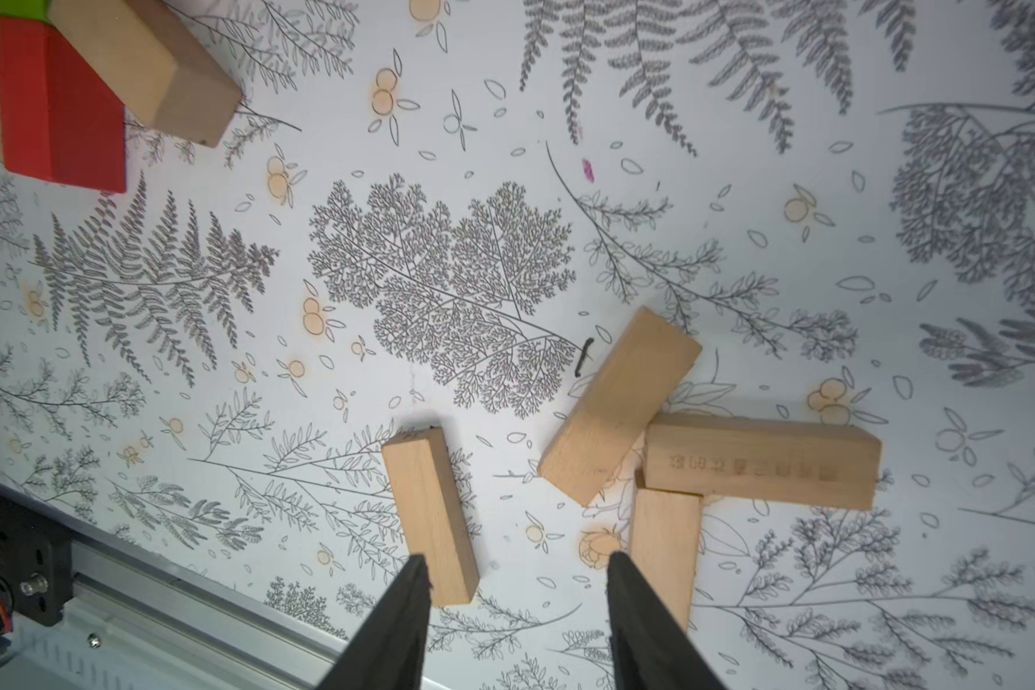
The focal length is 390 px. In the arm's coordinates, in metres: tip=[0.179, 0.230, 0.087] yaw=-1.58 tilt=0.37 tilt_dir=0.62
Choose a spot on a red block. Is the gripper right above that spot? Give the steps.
Red block: at (59, 107)
Spot straight below the gripper: (551, 458)
Gap right in the picture ≈ -0.213 m
Gap up in the picture ≈ 0.133 m
Picture right, in the arm's axes = (cos(yaw), sin(yaw)) = (cos(-1.58), sin(-1.58)) = (-0.009, -1.000)
Picture up, in the arm's axes = (-sin(yaw), cos(yaw)) = (1.000, -0.009)
Move = gap right × picture right + gap up × picture up = -0.213 × (-0.009, -1.000) + 0.133 × (1.000, -0.009) = (0.135, 0.212) m
New position = tip + move = (0.179, 0.230) + (0.135, 0.212) = (0.314, 0.442) m
Distance to move = √(0.135² + 0.212²) = 0.251 m
Lined up (within 0.02 m)? 0.251 ≥ 0.02, so no
